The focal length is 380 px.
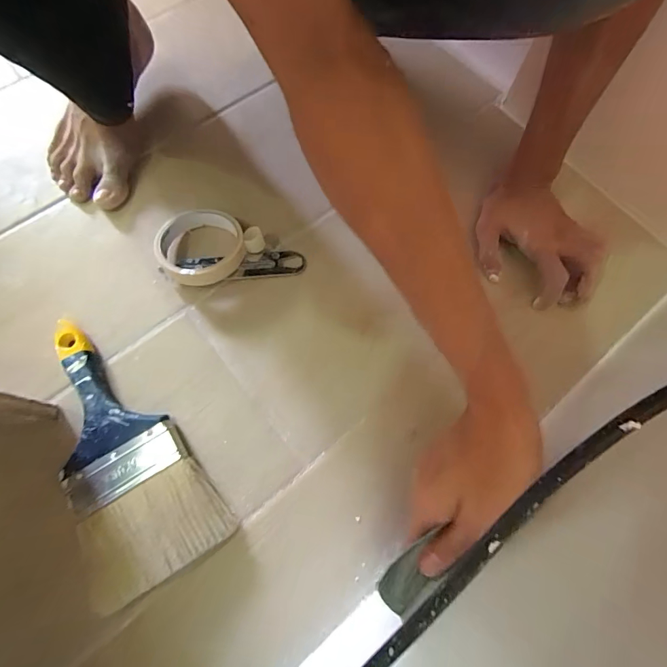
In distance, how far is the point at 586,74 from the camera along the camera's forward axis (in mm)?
311

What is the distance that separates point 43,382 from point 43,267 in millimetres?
130

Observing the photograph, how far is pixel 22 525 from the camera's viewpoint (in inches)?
14.02

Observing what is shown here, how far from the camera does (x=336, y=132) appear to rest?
0.226 meters

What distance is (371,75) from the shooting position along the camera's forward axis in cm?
22.9

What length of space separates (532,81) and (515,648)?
533mm

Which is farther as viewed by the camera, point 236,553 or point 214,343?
point 214,343

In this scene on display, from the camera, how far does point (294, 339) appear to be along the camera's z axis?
15.43 inches

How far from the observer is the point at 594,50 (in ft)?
0.981

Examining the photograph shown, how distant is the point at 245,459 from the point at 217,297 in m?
0.163

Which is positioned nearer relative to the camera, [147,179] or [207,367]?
[207,367]

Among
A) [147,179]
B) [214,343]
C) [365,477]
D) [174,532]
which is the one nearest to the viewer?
[174,532]

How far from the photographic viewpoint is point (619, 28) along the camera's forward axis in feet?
0.943

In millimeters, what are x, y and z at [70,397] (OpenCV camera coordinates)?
(-250, 60, 363)

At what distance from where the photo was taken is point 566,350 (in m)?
0.412

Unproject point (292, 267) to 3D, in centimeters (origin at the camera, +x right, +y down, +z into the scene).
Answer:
(-4.4, -7.0, 40.5)

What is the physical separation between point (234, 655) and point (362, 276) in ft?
1.132

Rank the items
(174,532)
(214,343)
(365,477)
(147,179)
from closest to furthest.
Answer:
(174,532)
(365,477)
(214,343)
(147,179)

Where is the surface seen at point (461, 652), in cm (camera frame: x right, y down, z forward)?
(7.0, 17.5, 21.0)

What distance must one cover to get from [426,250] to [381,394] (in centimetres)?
16.7

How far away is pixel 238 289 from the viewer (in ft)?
1.309

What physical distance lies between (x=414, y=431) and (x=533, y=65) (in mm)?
431

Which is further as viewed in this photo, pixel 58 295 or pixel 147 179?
pixel 147 179
